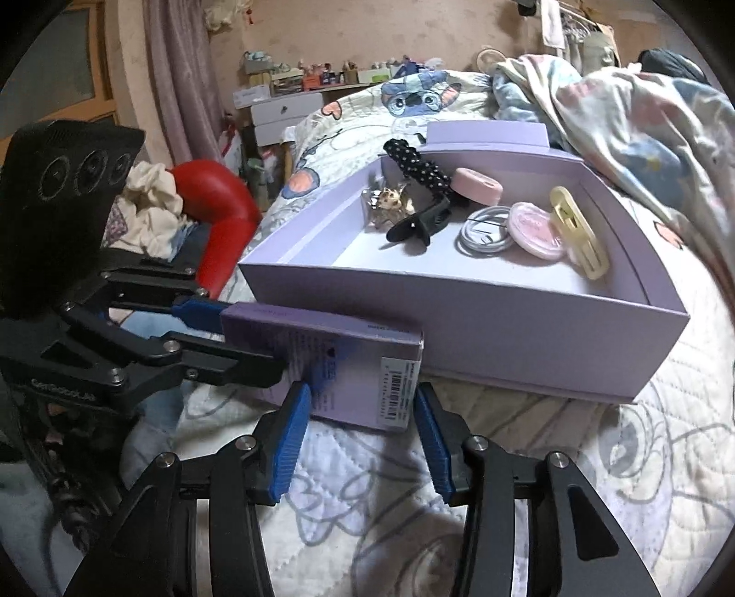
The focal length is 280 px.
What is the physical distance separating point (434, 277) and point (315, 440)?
9.2 cm

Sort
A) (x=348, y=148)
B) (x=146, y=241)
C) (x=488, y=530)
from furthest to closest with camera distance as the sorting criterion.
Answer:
(x=146, y=241) → (x=348, y=148) → (x=488, y=530)

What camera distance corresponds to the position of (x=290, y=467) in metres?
0.081

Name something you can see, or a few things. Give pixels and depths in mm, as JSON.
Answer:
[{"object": "darker purple cardboard carton", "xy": [348, 363], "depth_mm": 111}]

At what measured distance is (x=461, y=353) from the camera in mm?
117

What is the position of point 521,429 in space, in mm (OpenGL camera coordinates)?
(72, -52, -106)

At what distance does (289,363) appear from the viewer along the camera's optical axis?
0.390 ft

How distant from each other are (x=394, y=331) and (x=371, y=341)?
0.034 ft

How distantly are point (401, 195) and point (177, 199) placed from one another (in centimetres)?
75.4

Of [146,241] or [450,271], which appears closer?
[450,271]

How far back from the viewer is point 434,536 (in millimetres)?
86

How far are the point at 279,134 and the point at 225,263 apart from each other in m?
1.048

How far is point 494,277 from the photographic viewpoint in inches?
6.83

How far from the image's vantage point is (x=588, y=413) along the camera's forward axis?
101 mm

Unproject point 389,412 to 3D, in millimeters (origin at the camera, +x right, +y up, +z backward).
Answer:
(12, -43, -117)

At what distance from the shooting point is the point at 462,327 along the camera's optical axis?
10.7cm

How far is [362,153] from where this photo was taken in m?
0.430

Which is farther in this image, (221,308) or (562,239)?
(562,239)
